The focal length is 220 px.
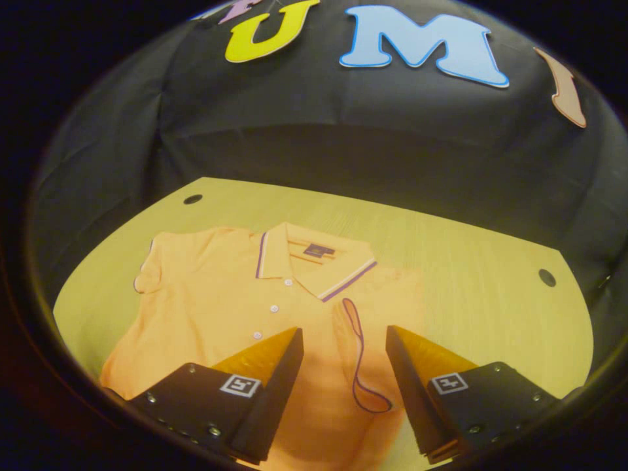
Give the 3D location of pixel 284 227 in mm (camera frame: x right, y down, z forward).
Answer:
(-50, -14, 346)

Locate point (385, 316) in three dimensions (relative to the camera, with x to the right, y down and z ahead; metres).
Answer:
(0.076, 0.102, 0.204)

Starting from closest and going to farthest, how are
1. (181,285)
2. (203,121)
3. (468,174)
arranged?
(181,285)
(468,174)
(203,121)

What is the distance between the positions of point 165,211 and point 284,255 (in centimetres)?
38.9

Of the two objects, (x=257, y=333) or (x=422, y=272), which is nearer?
(x=257, y=333)

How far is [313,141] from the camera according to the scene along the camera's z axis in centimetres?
41.9

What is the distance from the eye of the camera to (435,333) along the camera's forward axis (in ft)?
0.58

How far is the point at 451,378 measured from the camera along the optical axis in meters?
0.06

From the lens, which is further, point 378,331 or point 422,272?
point 422,272

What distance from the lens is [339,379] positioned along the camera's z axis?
146 mm

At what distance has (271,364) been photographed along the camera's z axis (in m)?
0.09

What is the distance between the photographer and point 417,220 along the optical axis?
14.40 inches

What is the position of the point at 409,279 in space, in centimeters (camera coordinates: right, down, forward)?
(12.5, 6.6, 25.0)

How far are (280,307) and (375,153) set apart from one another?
0.36 metres

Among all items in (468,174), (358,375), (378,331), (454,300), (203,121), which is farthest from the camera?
(203,121)

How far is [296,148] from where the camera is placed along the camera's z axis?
1.455 feet

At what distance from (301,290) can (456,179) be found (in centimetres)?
37.2

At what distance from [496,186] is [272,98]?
550 millimetres

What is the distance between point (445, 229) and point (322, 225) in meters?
0.23

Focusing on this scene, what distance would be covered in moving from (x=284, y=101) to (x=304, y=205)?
287mm

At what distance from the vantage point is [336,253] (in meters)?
0.30

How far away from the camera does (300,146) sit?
438 mm

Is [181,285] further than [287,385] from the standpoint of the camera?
Yes
